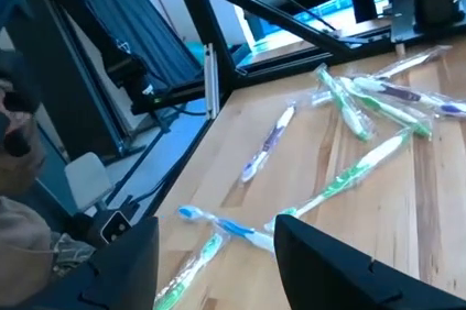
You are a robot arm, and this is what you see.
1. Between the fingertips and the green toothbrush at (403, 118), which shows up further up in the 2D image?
The green toothbrush at (403, 118).
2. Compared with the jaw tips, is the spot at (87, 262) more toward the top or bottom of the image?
Bottom.
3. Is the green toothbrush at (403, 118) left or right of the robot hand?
Right.
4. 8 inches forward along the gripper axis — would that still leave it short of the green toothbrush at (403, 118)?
Yes.
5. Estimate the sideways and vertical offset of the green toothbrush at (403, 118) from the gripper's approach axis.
Right 9.6 inches, down 1.5 inches.
